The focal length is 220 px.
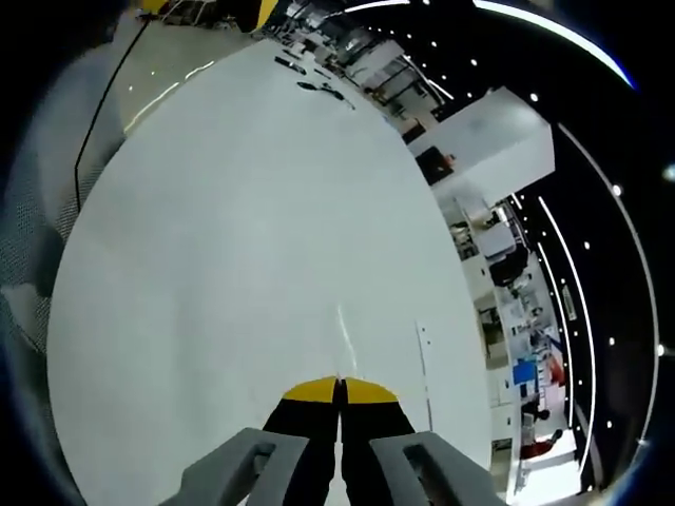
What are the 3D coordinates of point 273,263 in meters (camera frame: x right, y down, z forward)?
(-0.079, -0.011, 0.266)

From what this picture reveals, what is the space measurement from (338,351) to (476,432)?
68.5 centimetres

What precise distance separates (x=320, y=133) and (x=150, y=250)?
19.44 inches

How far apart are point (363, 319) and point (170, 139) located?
40.2 cm

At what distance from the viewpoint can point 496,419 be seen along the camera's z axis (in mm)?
1412

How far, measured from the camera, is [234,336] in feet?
0.65

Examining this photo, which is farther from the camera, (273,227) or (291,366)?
(273,227)

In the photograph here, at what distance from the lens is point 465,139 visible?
2128mm

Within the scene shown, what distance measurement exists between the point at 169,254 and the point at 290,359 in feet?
0.57

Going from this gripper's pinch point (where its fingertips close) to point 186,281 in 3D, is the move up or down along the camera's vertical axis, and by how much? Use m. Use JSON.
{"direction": "up", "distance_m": 0.045}

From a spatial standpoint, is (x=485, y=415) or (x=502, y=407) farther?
(x=502, y=407)

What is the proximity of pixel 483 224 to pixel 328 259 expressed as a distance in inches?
100.07

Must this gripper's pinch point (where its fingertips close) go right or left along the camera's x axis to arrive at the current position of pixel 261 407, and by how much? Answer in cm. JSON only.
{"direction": "left", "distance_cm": 8.8}

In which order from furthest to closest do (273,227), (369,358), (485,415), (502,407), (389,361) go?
(502,407)
(485,415)
(389,361)
(369,358)
(273,227)

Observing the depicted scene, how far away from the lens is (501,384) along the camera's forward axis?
151.5 centimetres

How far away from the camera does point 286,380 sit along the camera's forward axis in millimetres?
216

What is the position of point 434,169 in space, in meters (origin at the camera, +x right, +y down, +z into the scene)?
(1.122, -1.208, 2.250)

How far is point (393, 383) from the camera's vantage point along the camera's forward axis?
0.33m

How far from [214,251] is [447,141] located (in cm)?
311.4

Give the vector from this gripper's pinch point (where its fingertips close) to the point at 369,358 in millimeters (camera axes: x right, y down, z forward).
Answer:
(35, 74, 184)

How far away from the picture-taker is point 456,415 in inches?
17.14

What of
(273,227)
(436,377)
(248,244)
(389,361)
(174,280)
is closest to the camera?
(174,280)

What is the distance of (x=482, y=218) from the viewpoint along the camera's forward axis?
2.11 metres

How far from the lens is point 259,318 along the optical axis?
8.87 inches

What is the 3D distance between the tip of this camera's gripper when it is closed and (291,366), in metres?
0.13

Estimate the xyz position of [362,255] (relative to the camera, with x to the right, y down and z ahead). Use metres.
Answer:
(0.043, -0.029, 0.401)

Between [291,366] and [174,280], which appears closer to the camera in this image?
[174,280]
